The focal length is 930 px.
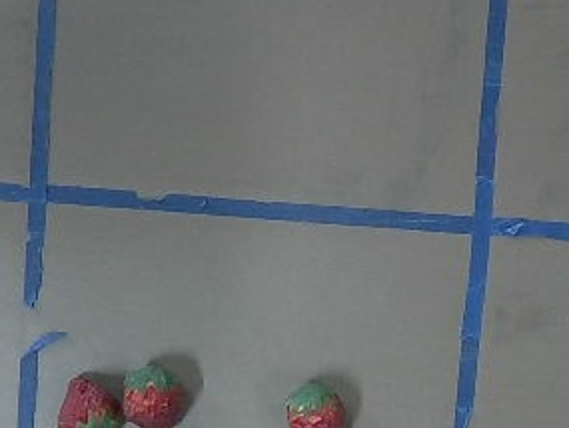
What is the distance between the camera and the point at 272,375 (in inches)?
20.22

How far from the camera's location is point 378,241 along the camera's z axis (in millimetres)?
504

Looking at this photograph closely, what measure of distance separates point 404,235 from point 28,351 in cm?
21.8

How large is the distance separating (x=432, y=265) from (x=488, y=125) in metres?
0.081

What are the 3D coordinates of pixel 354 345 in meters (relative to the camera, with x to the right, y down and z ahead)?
(0.038, 0.072, 0.508)

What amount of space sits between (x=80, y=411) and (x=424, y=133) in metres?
0.235

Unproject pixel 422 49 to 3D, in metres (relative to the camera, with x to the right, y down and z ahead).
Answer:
(0.074, -0.088, 0.498)

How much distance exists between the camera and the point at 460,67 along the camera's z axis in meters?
0.496

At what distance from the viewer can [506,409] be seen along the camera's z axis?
1.637 feet

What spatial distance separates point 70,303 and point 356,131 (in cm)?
18.3

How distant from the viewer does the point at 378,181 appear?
1.650ft

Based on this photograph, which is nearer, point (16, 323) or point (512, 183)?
point (512, 183)

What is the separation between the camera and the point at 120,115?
1.699 feet

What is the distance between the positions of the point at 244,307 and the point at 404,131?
0.426 ft

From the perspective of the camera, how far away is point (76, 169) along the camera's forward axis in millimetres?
522

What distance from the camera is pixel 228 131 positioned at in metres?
0.511

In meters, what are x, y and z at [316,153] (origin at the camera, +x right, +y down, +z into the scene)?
(0.018, -0.033, 0.506)

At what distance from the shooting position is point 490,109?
0.495 meters

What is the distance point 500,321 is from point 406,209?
80 millimetres

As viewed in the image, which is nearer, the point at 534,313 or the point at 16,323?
the point at 534,313
